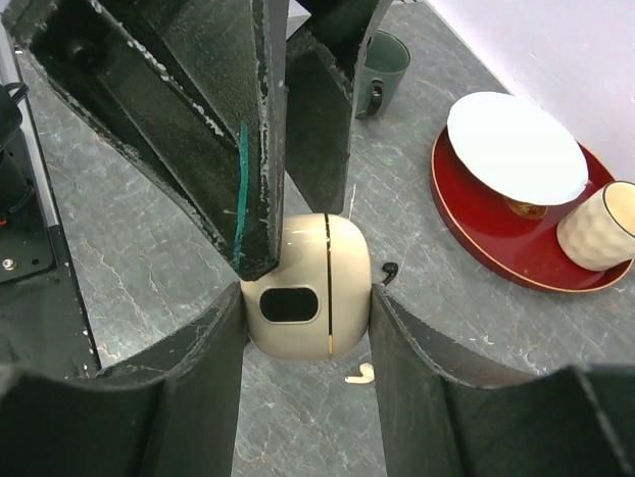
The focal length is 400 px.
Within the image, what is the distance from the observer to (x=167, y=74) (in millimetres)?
98

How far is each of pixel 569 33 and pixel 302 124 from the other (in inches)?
25.06

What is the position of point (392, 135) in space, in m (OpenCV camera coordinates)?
(0.108, -0.149, 0.577)

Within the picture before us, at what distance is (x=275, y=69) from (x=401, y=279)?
0.393 metres

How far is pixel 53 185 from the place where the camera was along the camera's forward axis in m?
0.432

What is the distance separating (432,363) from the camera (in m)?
0.079

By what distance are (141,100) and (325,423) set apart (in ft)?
1.121

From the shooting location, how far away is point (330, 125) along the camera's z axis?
180mm

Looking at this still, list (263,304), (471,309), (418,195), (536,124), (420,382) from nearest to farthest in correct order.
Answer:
(420,382)
(263,304)
(471,309)
(418,195)
(536,124)

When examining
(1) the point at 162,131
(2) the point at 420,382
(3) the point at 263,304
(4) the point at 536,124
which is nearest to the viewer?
(2) the point at 420,382

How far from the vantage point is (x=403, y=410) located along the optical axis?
0.092 m

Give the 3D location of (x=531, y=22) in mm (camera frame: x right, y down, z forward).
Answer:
(351, -353, 651)

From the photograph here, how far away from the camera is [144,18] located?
0.312 ft

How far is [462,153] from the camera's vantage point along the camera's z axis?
52.7cm

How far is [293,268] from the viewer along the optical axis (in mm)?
127

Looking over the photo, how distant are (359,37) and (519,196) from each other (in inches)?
16.44

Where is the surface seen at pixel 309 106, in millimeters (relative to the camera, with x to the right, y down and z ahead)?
(-3, -59, 179)

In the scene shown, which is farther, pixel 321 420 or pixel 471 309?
pixel 471 309

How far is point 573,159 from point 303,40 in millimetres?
541

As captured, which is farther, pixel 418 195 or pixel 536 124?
pixel 536 124

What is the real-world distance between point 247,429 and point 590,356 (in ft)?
1.302

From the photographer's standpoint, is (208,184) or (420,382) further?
(208,184)

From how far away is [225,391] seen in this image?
0.104 m
